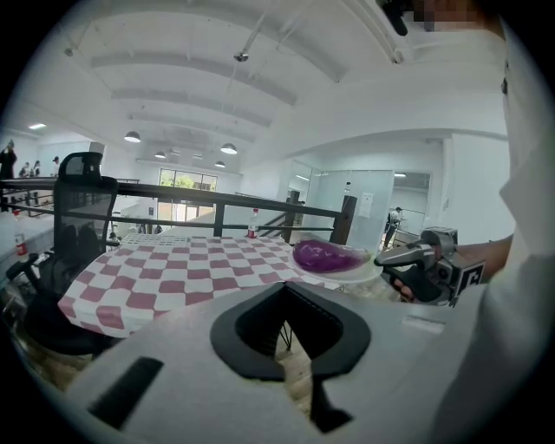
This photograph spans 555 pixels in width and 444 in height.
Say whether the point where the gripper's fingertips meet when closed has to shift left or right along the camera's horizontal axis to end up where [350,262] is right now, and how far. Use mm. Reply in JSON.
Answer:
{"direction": "right", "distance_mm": 101}

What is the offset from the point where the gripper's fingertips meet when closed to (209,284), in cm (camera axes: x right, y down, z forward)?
(-26.7, 17.2, 29.6)

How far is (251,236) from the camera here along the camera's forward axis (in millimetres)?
860

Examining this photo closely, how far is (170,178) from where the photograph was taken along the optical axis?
4853 millimetres

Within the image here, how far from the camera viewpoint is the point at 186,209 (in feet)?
16.798

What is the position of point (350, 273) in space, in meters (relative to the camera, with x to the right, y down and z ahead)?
(0.108, 0.083, 0.187)

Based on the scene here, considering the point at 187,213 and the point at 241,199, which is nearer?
the point at 241,199

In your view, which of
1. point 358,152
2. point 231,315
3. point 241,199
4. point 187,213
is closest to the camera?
point 231,315

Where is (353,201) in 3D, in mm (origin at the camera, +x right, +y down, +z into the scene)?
(1068, -303, 1834)

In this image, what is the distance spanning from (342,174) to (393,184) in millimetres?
1651

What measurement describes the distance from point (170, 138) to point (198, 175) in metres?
2.096

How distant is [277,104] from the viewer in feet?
9.950

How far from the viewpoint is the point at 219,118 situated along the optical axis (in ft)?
11.209

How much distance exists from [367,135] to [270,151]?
9.733 ft

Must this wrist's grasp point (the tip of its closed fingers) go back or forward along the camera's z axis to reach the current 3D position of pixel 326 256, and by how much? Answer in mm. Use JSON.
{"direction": "forward", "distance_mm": 68}

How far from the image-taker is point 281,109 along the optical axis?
10.653 ft

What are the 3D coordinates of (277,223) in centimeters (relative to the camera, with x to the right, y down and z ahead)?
(-10.3, 3.8, 300.7)

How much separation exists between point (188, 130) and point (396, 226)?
8.731m

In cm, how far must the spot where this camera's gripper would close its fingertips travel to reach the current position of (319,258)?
7.9

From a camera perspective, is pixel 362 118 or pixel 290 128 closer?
pixel 362 118

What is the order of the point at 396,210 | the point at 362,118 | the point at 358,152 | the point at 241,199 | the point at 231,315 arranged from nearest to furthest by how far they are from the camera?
the point at 231,315 → the point at 241,199 → the point at 362,118 → the point at 358,152 → the point at 396,210

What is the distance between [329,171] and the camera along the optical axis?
435.5 centimetres

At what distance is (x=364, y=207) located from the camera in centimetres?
340.9

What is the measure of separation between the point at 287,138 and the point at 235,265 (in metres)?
3.599

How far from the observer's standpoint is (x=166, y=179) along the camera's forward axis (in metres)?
4.765

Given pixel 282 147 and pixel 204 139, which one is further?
pixel 204 139

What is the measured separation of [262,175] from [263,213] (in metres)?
2.263
